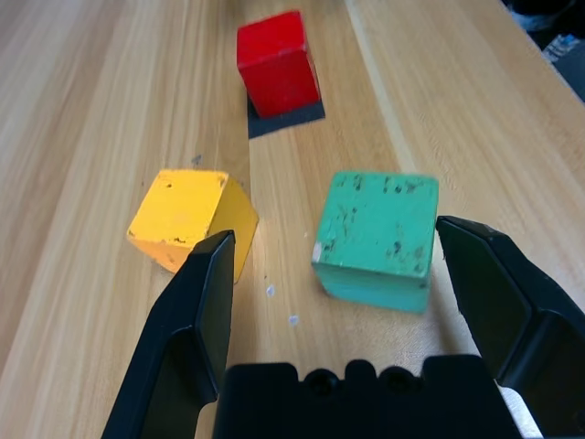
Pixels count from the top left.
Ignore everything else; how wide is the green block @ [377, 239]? 3.9cm
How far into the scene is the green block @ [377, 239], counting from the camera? It's 12.3cm away.
